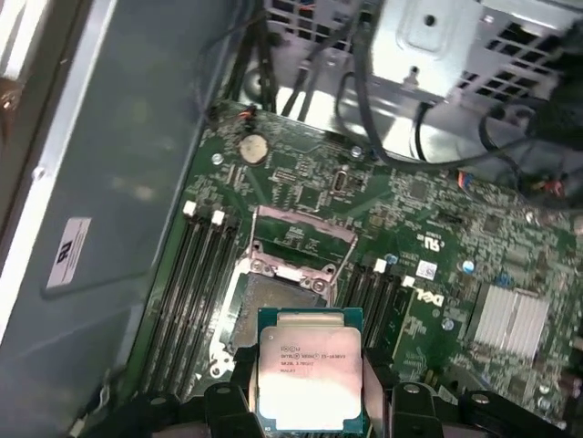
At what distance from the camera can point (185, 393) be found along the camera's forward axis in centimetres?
26.0

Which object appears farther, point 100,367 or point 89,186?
point 100,367

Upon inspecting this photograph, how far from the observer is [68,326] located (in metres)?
0.173

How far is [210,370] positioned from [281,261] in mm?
94

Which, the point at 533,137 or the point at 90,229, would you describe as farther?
the point at 533,137

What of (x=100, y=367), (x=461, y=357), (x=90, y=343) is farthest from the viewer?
(x=461, y=357)

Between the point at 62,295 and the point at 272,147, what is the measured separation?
16.4 centimetres

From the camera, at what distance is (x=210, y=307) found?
0.857 feet

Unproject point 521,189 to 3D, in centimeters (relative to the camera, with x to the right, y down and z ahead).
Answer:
(16.5, -2.4, 25.6)

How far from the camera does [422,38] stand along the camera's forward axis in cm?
18.2

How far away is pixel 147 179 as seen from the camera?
0.206m

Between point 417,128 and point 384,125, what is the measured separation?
25 millimetres

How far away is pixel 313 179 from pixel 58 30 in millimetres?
177

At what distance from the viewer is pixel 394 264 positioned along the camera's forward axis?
246mm

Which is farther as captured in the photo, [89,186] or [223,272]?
[223,272]

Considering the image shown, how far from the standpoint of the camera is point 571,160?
25.3cm

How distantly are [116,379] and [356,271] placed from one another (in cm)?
18.9

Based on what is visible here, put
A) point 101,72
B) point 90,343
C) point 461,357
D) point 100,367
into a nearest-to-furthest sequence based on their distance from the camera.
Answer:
1. point 101,72
2. point 90,343
3. point 100,367
4. point 461,357

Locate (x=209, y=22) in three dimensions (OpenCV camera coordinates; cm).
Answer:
(-5.1, -12.4, 22.1)

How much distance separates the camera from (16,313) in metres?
0.135

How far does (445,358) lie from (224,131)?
0.758 ft

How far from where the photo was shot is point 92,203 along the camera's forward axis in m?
0.159

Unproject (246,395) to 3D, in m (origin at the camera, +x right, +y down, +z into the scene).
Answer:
(-0.014, 0.053, 0.110)
